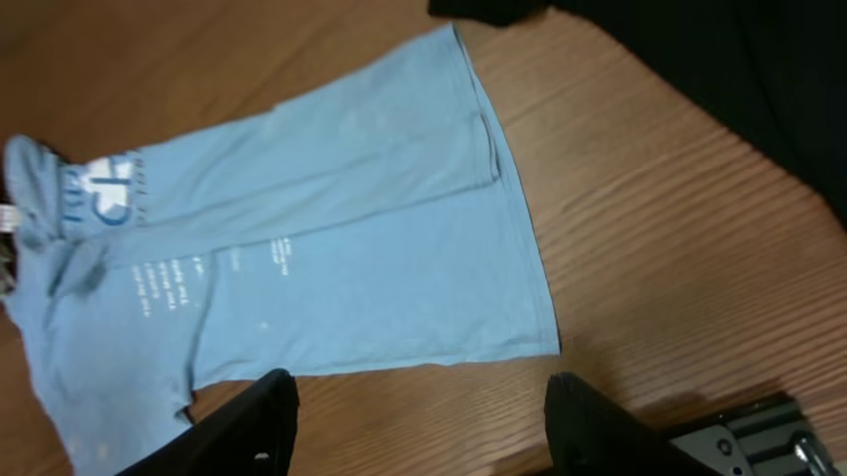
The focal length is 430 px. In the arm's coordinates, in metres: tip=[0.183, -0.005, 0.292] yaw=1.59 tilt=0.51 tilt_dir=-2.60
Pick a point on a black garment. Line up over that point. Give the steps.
Black garment: pixel (751, 53)
Spot straight below the gripper: (512, 278)
Offset right in the picture: about 0.185 m
Offset up in the picture: about 0.181 m
Picture right, in the arm's axes = (cos(yaw), sin(yaw)) = (cos(1.59), sin(1.59)) = (-0.019, 1.000)
Picture up, in the arm's axes = (-sin(yaw), cos(yaw)) = (-1.000, -0.019)
Move = offset right * picture right + offset up * picture up = 0.185 * (-0.019, 1.000) + 0.181 * (-1.000, -0.019) = (-0.185, 0.182) m
Target = tip + move = (0.183, -0.005) + (-0.185, 0.182) = (-0.002, 0.177) m
Distance to move = sqrt((-0.185)^2 + 0.182^2) = 0.260 m
Lined up before the move (within 0.02 m)? 0.260 >= 0.02, so no
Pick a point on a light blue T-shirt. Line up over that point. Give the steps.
Light blue T-shirt: pixel (301, 239)
Spot straight below the gripper: (512, 278)
Offset right in the picture: about -0.217 m
Offset up in the picture: about 0.034 m
Picture right, in the arm's axes = (cos(yaw), sin(yaw)) = (cos(1.59), sin(1.59)) = (-0.019, 1.000)
Picture up, in the arm's axes = (-sin(yaw), cos(yaw)) = (-1.000, -0.019)
Move = offset right * picture right + offset up * picture up = -0.217 * (-0.019, 1.000) + 0.034 * (-1.000, -0.019) = (-0.030, -0.218) m
Target = tip + move = (0.183, -0.005) + (-0.030, -0.218) = (0.153, -0.223) m
Distance to move = sqrt((-0.030)^2 + (-0.218)^2) = 0.220 m
Lined up before the move (within 0.02 m)? 0.220 >= 0.02, so no
